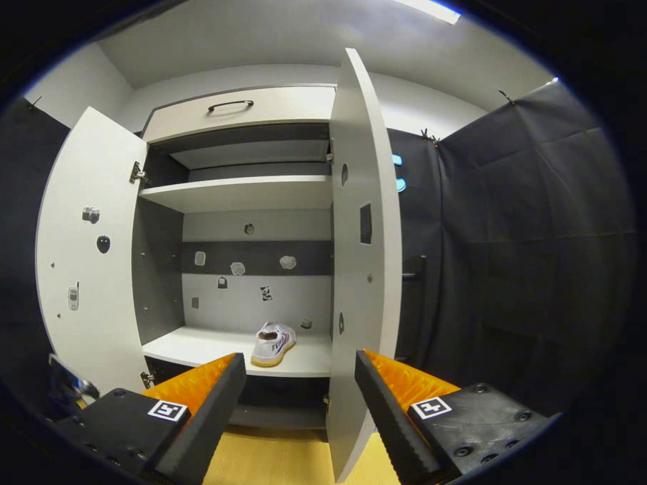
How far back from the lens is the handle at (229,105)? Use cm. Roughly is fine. Roughly 42 centimetres.
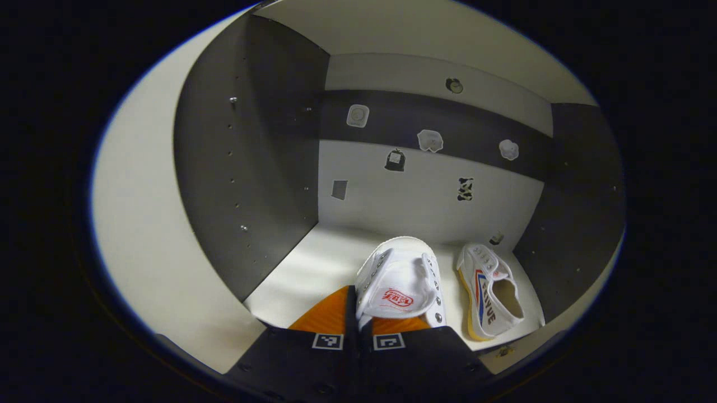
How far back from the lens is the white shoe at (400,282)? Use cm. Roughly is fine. Roughly 12 centimetres.
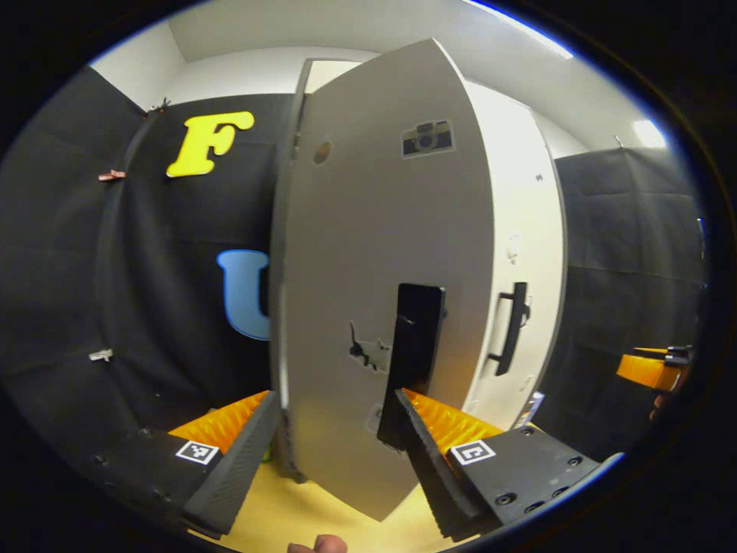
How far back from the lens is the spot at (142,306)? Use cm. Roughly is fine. Roughly 57 centimetres.
